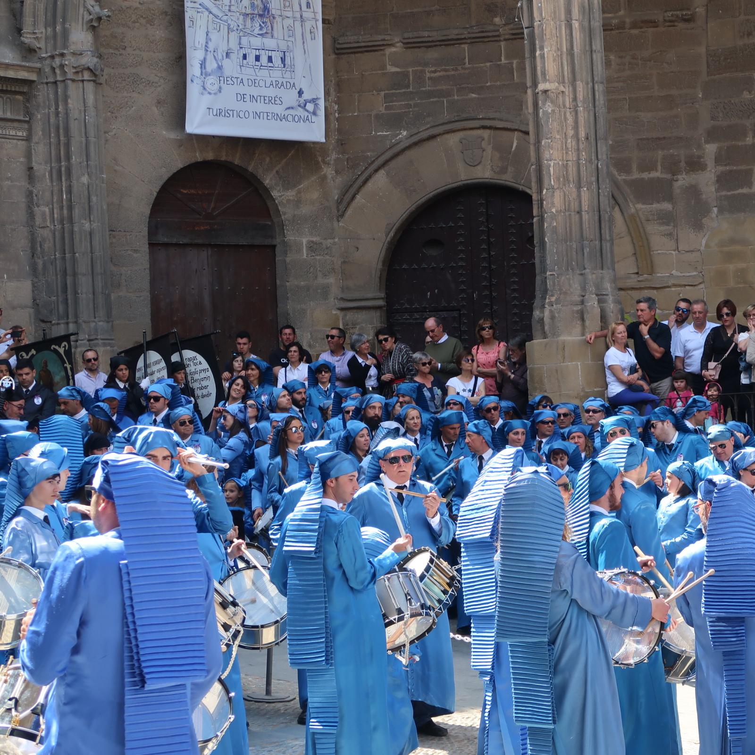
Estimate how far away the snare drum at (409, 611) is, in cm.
653.9
